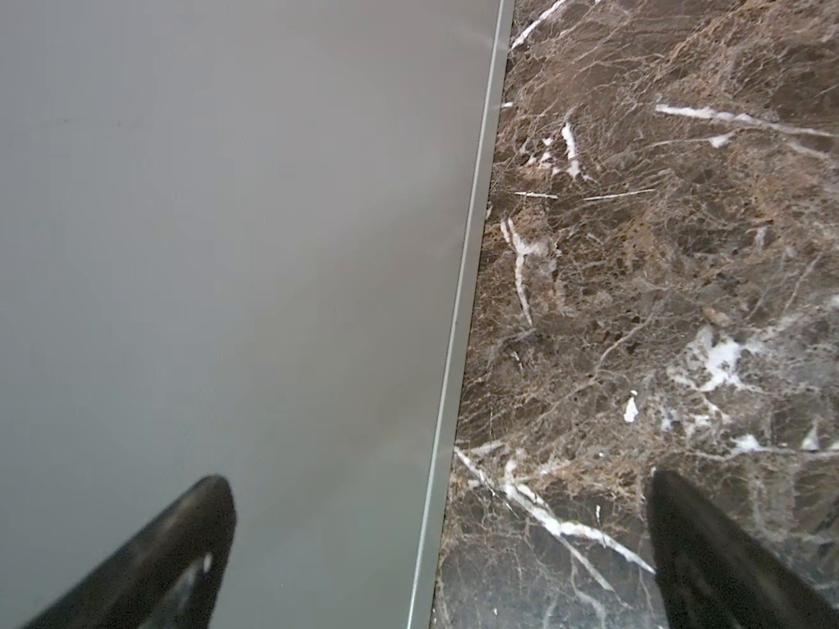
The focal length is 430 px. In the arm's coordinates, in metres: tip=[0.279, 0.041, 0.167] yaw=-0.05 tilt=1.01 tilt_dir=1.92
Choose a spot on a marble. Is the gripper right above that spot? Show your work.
Marble: pixel (766, 299)
Where the gripper would land: (598, 475)
Error right in the image: about 0.090 m
Error up in the image: about 0.071 m
Image right, in the arm's axes = (cos(yaw), sin(yaw)) = (cos(-0.05), sin(-0.05)) = (0.999, -0.050)
Image up, in the arm's axes = (-sin(yaw), cos(yaw)) = (0.050, 0.999)
Move = error right * image right + error up * image up = 0.090 * (0.999, -0.050) + 0.071 * (0.050, 0.999) = (0.093, 0.066) m
Goal = tip + move = (0.279, 0.041) + (0.093, 0.066) = (0.372, 0.107) m
Distance to move = sqrt(0.093^2 + 0.066^2) = 0.114 m
Lined up (within 0.02 m)? 0.114 >= 0.02, so no
